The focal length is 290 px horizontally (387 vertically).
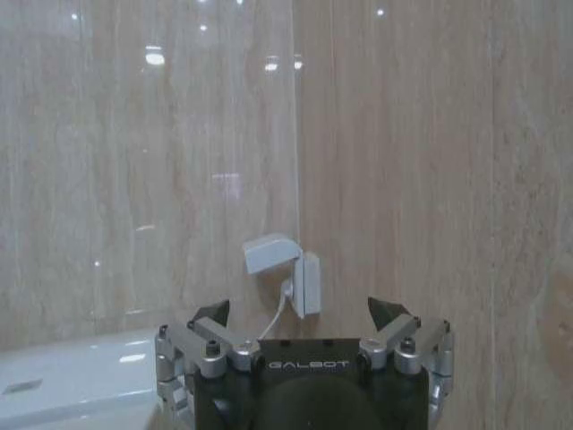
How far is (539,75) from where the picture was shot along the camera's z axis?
157 millimetres

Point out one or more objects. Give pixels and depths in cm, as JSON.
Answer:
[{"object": "white wall box", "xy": [312, 283], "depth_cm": 56.3}]

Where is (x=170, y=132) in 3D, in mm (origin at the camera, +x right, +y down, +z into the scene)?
(-244, -140, 585)

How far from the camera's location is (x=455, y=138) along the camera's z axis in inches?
8.55

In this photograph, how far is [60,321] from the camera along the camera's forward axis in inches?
21.02

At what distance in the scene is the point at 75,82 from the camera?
55.4 cm

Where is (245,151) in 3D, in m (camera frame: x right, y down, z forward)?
(-0.095, -0.114, 0.614)

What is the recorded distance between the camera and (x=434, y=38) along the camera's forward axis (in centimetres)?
23.3

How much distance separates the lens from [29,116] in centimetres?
53.4

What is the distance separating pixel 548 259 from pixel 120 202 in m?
0.620

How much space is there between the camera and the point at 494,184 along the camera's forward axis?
18.6 cm

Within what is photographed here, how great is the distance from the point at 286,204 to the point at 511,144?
473mm

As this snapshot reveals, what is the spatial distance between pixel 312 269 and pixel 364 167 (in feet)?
0.758

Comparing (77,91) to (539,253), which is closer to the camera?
(539,253)

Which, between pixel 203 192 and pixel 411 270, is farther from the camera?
pixel 203 192

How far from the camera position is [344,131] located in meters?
0.418

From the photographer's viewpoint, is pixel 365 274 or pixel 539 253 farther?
pixel 365 274

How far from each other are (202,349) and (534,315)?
18.2 cm
